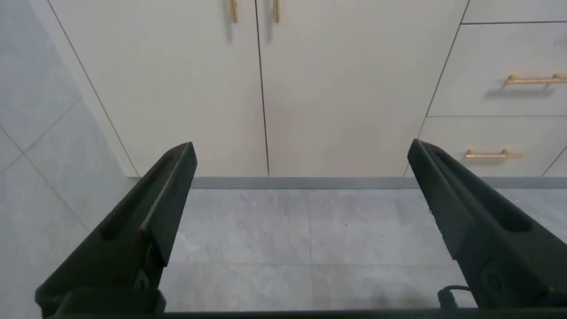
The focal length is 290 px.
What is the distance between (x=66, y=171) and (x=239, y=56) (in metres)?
0.487

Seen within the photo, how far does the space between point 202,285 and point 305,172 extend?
43.4cm

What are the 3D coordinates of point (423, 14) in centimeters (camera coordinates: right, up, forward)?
(28.3, 29.7, 57.0)

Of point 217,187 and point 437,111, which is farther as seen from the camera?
point 217,187

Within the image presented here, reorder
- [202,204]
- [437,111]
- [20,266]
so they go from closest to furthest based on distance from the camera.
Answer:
1. [20,266]
2. [437,111]
3. [202,204]

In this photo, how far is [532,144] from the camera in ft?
2.636

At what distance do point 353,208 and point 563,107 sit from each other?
60.6cm

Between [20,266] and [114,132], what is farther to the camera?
[114,132]

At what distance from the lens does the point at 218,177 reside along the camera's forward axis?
981 mm

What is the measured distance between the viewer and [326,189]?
3.369ft

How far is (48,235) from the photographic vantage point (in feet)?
2.033

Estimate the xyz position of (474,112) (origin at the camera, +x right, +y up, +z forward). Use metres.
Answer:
(0.492, 0.129, 0.732)

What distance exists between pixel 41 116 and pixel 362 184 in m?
0.902

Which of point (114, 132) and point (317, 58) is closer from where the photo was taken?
point (317, 58)

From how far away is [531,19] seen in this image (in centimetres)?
57.5

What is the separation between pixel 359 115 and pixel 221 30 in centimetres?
38.7

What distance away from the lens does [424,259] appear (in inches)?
32.34

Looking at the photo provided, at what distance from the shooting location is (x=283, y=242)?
2.880 feet

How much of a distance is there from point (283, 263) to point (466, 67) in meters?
0.677

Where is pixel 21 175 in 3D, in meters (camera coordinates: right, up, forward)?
(-0.510, -0.023, 0.559)

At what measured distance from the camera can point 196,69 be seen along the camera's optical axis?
661 millimetres

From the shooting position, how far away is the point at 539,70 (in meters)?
0.650

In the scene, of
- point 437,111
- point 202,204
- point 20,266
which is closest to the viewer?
point 20,266
